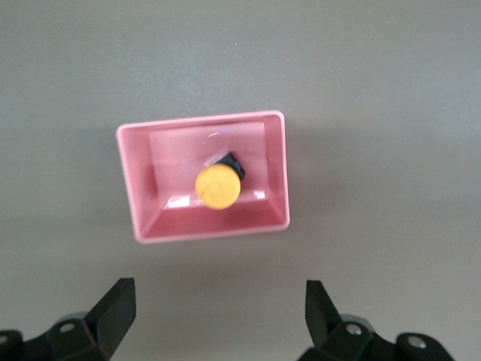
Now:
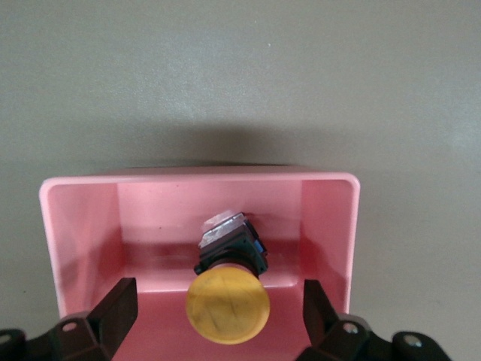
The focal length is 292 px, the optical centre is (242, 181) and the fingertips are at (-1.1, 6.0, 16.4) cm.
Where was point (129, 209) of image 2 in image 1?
[157, 153]
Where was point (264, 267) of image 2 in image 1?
[242, 176]
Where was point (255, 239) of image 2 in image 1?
[235, 161]
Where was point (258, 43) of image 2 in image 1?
[229, 43]
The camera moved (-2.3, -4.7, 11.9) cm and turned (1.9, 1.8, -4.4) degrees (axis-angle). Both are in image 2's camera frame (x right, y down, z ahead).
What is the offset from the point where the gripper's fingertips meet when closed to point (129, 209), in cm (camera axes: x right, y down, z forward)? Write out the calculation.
Match in image 1: (157, 153)
Lens distortion: small
With the camera's turn undone = (157, 153) rotated by (-1.9, -1.8, 4.4) degrees = (149, 156)
Parallax in y = 156 - 209 = -53 px
Pixels from centre = 156 - 181 = -25 px
Depth = (focal length × move down - pixels from centre × move ahead) / parallax = (292 × (-4.7) - (-25) × 11.9) / (-53) = (-1372.4 - (-297.5)) / (-53) = -1074.9 / (-53) = 20.3 cm
Right of the camera = (x - centre x) × depth / focal length = (129 - 242) × 20.3 / 292 = -7.9 cm
Down from the camera = (y - centre y) × depth / focal length = (209 - 181) × 20.3 / 292 = 1.9 cm
From the fingertips = (right, down, depth) - fingertips = (-7.9, 1.9, 20.3) - (-1.1, 6.0, 16.4) = (-6.8, -4.1, 3.9) cm
Is that point where the fingertips would close? no
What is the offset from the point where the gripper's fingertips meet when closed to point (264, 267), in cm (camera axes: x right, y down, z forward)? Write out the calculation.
Match in image 1: (242, 176)
Lens distortion: small
With the camera's turn undone = (242, 176) rotated by (-1.9, -1.8, 4.4) degrees = (233, 185)
Parallax in y = 185 - 267 = -82 px
Pixels from centre = 185 - 181 = 4 px
Depth = (focal length × move down - pixels from centre × move ahead) / parallax = (292 × (-4.7) - 4 × 11.9) / (-82) = (-1372.4 - 47.6) / (-82) = -1420 / (-82) = 17.3 cm
Right of the camera = (x - centre x) × depth / focal length = (264 - 242) × 17.3 / 292 = 1.3 cm
Down from the camera = (y - centre y) × depth / focal length = (267 - 181) × 17.3 / 292 = 5.1 cm
From the fingertips = (right, down, depth) - fingertips = (1.3, 5.1, 17.3) - (-1.1, 6.0, 16.4) = (2.4, -0.9, 0.9) cm
Is that point where the fingertips would close? maybe
